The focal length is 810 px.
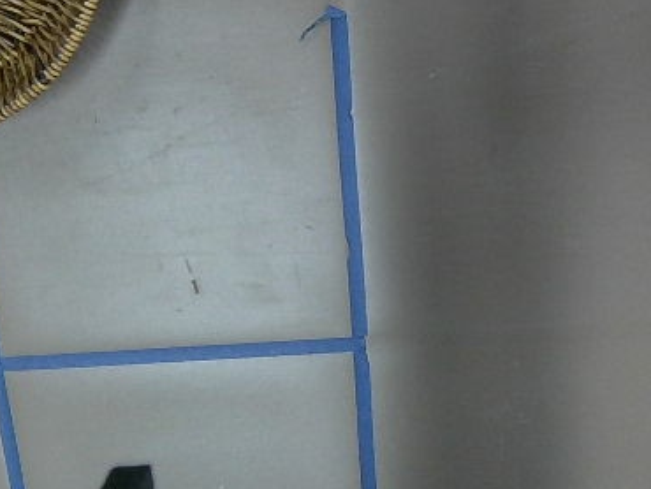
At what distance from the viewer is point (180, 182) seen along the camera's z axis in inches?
19.58

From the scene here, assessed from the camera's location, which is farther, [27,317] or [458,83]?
[27,317]

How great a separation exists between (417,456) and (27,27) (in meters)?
0.36

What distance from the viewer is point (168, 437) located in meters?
0.54

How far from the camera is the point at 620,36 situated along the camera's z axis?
46.2 cm

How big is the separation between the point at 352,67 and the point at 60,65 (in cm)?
16.4

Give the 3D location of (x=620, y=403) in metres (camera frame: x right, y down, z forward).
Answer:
(0.188, 0.101, 0.522)

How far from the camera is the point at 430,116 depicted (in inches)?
18.91

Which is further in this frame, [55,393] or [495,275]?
[55,393]

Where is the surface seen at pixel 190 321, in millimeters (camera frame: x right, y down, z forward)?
(-86, 49, 521)

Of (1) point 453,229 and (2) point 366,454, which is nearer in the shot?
(1) point 453,229

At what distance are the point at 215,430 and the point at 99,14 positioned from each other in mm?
273

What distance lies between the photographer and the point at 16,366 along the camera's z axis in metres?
0.53

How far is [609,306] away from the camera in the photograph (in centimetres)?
50.5

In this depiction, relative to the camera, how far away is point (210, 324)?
20.53 inches

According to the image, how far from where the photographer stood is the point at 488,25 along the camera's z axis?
465 mm

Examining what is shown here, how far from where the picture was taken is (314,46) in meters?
0.47

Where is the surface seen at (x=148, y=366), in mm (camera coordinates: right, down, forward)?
(-115, 79, 531)

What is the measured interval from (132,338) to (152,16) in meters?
0.20

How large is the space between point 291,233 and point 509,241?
0.439ft

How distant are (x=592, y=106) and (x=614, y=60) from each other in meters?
0.03
